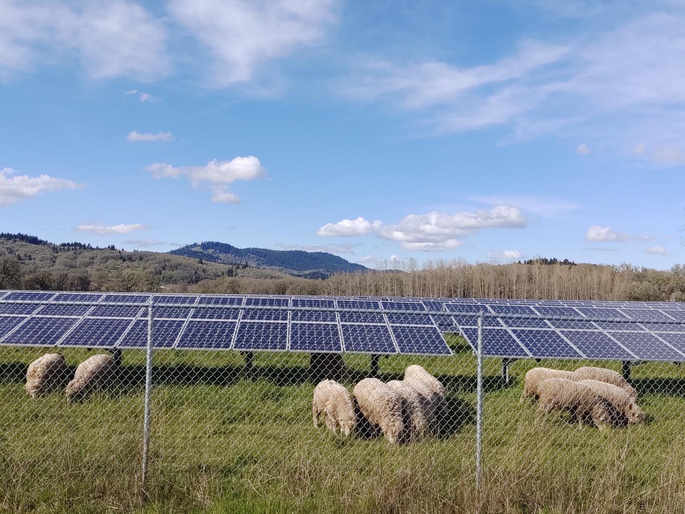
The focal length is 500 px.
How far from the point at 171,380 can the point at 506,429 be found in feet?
25.7

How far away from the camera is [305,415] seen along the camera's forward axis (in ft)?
30.8

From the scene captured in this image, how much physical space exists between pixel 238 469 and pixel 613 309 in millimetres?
16539

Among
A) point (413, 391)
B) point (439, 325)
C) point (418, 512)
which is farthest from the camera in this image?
point (439, 325)

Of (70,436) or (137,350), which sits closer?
(70,436)

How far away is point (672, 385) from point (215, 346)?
12.1 meters

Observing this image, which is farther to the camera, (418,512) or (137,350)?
(137,350)

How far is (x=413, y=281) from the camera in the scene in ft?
172

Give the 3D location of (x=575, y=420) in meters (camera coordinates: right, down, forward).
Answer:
(4.47, 3.14, 9.60)

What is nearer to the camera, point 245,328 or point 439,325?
point 245,328

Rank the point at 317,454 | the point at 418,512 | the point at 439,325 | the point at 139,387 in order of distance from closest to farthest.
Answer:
the point at 418,512 → the point at 317,454 → the point at 139,387 → the point at 439,325

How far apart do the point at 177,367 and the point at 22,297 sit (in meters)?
9.47

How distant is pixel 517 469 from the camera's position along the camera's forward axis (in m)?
5.64

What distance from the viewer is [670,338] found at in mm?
13891

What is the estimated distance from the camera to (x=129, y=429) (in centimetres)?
766

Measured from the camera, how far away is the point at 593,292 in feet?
158

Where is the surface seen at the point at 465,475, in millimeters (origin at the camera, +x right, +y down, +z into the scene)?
(1380, 2453, 5613)

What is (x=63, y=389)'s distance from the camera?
10867 mm

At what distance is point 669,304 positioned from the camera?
21.7 metres

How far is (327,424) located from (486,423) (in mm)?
2985

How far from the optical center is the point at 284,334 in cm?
1223

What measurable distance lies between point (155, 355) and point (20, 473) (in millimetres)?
9299

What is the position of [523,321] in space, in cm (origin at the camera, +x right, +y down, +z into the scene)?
(541, 194, 1498)
